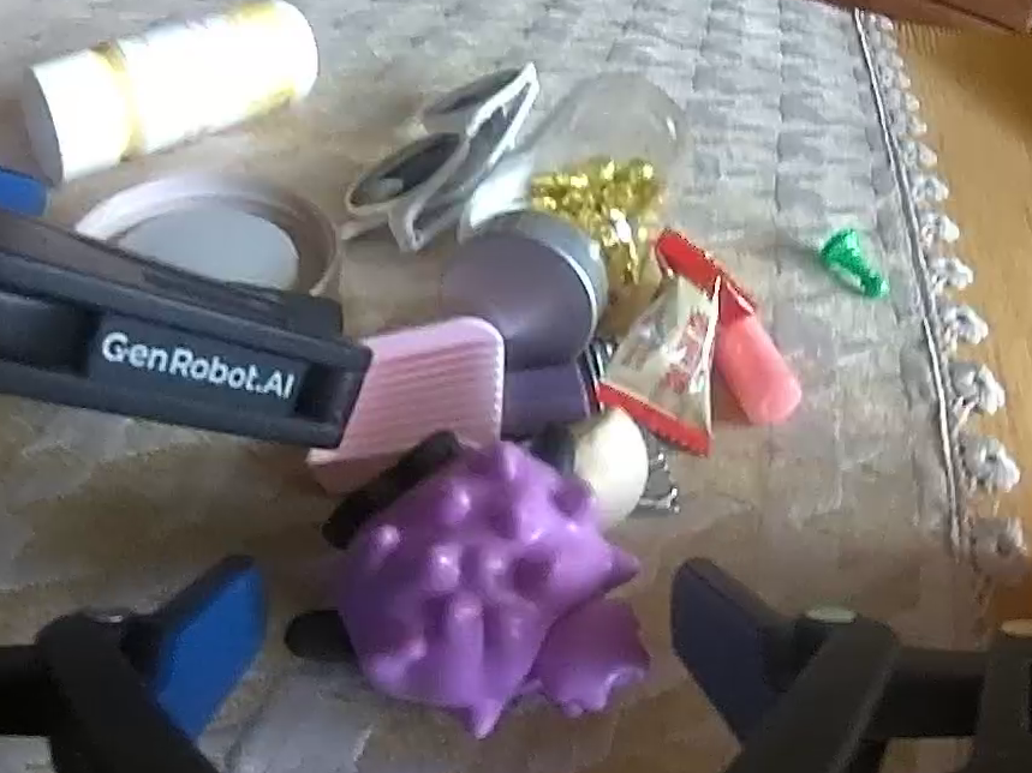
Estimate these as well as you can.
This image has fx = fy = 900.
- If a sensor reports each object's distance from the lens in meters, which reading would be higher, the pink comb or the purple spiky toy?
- The pink comb.
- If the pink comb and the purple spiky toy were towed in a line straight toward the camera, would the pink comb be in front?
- No.
